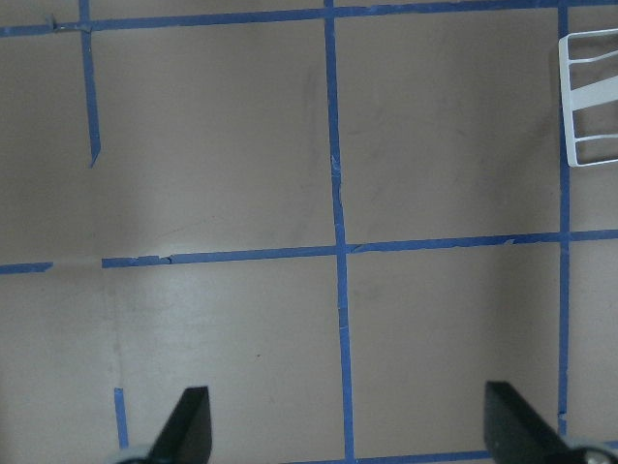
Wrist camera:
### Need to know how much deeper pixel <296, 113> is than pixel <196, 432>. Report lengths in mm. Digits only.
332

### Along the viewing direction, how far away is pixel <215, 70> in mm? Digits only.
454

### Looking at this photo, what's the depth of pixel <173, 103> in mm? Digits only.
457

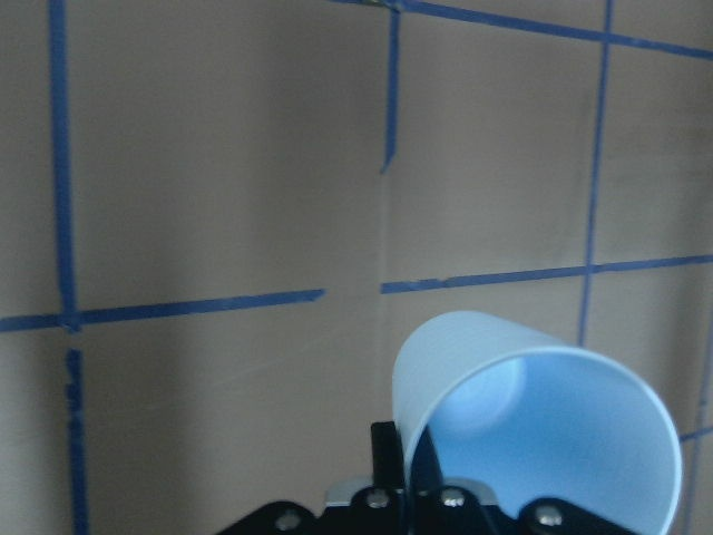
### Need to know how much deeper pixel <613, 23> is than pixel <103, 472>. Report lengths in mm. Digits only.
156

### Along the viewing direction, how far away is pixel <664, 347> in mm? Digits only.
636

### Looking at this photo, what's the depth of pixel <508, 76> in mm? Digits only.
484

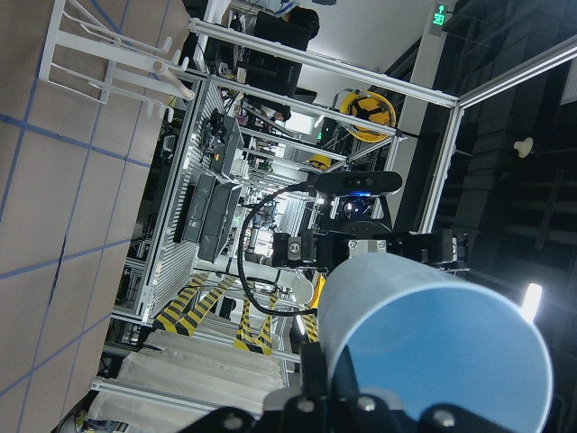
### Need to know how much deeper pixel <143, 279> is than pixel <13, 207>. Report lengths in mm. Digits only.
1221

### Along the viewing direction, how far away is pixel <202, 216> in mm? Digits only.
2322

### Looking at this photo, what's the depth of pixel <3, 71> in mm? Digits only.
540

